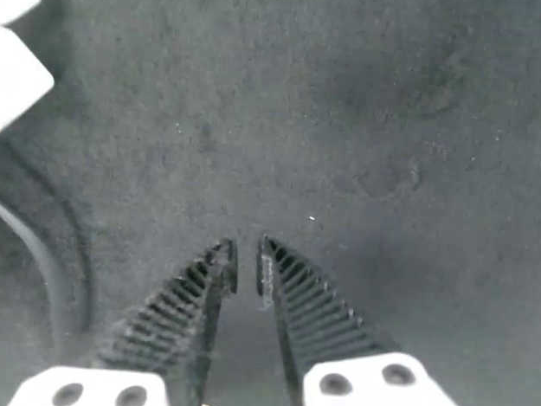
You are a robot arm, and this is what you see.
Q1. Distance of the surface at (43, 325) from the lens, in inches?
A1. 8.2 inches

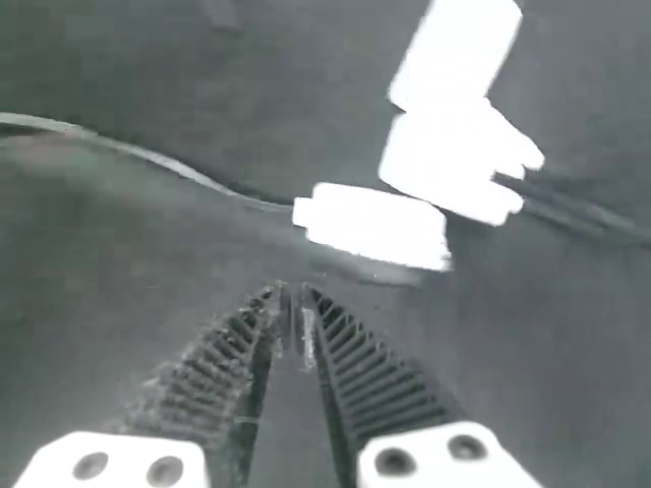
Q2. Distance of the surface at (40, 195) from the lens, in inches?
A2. 7.7 inches

